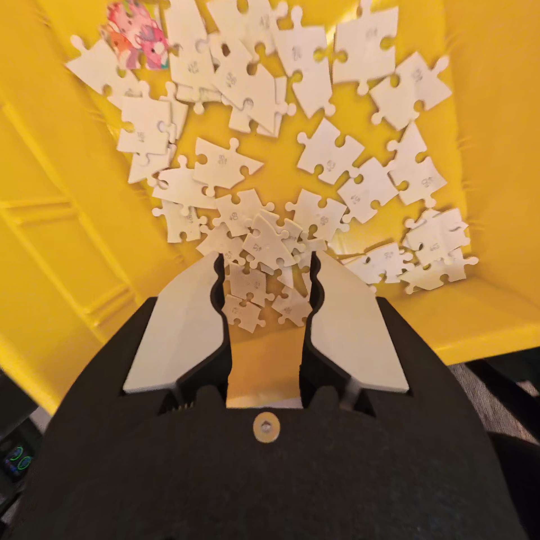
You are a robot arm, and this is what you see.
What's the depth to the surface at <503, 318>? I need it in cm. I'd say 11.9 cm.
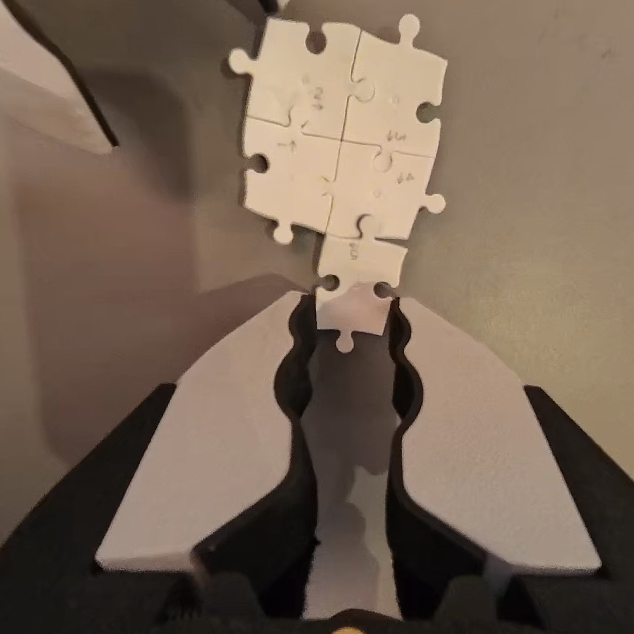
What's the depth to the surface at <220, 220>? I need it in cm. I'd say 14.7 cm.
